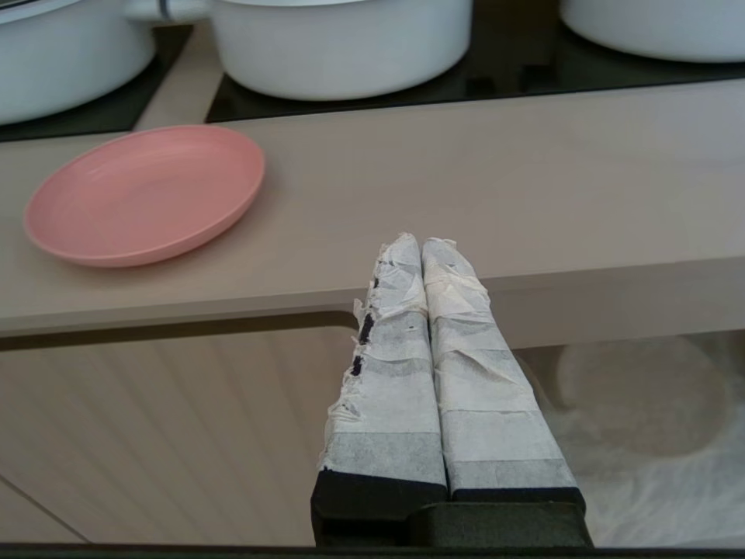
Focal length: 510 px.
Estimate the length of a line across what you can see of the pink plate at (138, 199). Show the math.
Actual span ≈ 19.2 cm
Opposite edges: (30, 239), (264, 155)
Apparent span = √((264 − 30)² + (239 − 155)²) = 249 px
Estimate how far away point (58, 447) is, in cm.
48.7
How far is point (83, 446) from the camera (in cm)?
48.7
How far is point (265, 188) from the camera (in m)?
0.455
